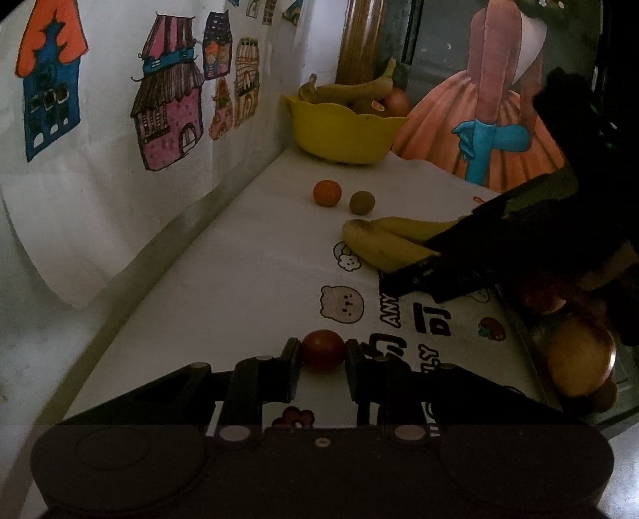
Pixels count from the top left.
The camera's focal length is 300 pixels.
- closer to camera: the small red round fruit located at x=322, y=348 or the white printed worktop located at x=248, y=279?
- The small red round fruit.
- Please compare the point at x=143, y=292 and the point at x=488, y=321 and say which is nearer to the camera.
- The point at x=143, y=292.
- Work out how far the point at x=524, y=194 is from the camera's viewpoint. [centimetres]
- 17.5 cm.
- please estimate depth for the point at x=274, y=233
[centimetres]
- 27.3 cm.
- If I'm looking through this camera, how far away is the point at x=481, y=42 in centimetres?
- 53.7 cm.
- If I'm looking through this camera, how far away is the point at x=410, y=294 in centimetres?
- 23.4 cm.
